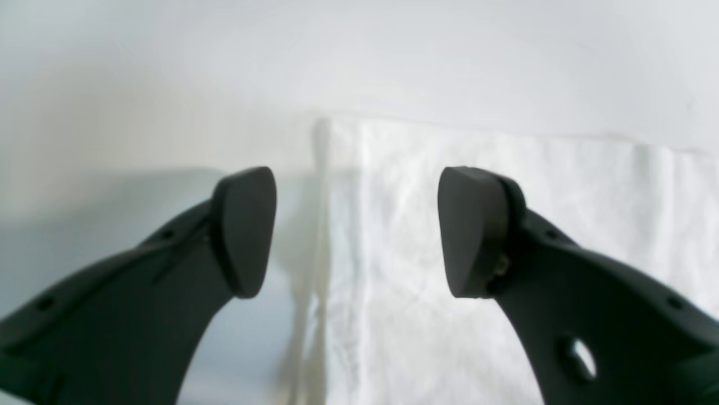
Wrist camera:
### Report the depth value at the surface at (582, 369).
About 6.4 centimeters.

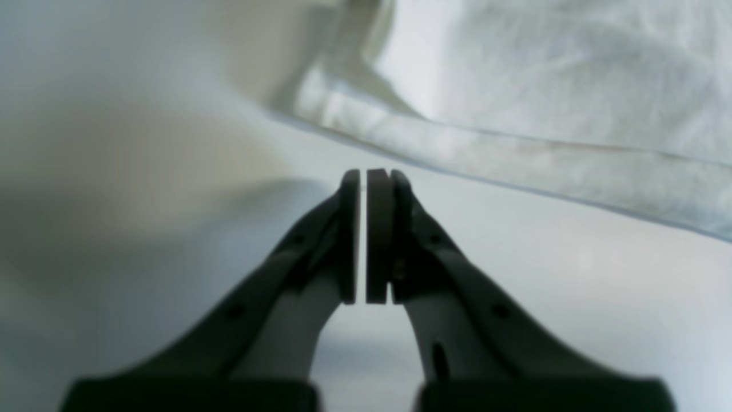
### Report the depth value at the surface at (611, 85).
About 13.9 centimeters.

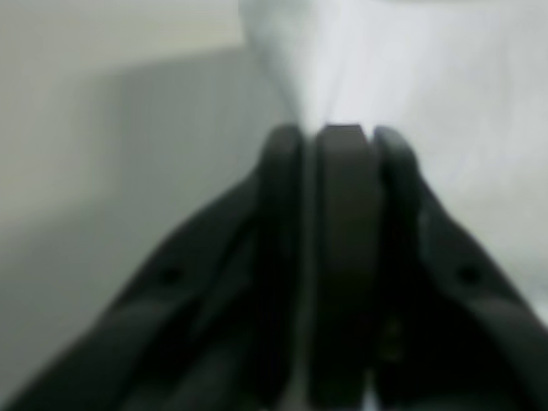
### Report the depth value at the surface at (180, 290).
About 8.2 centimeters.

